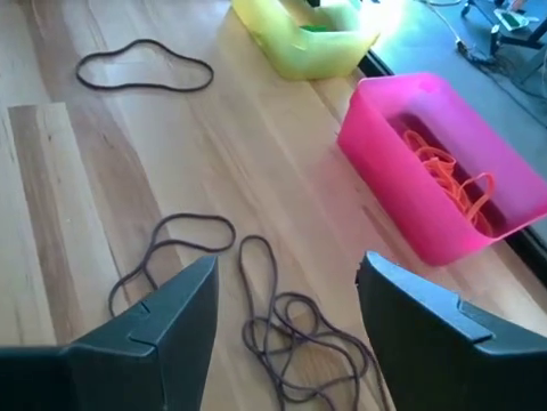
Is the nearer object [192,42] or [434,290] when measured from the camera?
[434,290]

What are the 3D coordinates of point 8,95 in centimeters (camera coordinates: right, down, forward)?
(-22.5, -9.3, 30.2)

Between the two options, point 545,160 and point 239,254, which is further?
point 545,160

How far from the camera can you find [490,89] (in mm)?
2520

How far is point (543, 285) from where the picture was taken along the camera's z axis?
1.203 ft

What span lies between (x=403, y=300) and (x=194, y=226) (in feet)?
0.742

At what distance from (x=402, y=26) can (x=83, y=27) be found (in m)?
2.787

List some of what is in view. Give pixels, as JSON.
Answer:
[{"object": "dark rubber bands", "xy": [279, 314]}]

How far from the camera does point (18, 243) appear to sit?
238 mm

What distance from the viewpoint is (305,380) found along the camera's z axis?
247 mm

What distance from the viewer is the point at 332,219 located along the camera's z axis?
334 millimetres

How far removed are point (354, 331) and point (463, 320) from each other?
22.5cm

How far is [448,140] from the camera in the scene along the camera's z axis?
1.352 feet

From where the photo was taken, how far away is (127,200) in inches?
11.09

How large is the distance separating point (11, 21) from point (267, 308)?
373 mm

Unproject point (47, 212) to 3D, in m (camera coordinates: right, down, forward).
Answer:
(-0.162, 0.005, 0.256)

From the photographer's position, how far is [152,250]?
0.868ft

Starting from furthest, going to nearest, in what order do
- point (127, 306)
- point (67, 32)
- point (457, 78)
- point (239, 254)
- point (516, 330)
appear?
1. point (457, 78)
2. point (67, 32)
3. point (239, 254)
4. point (127, 306)
5. point (516, 330)
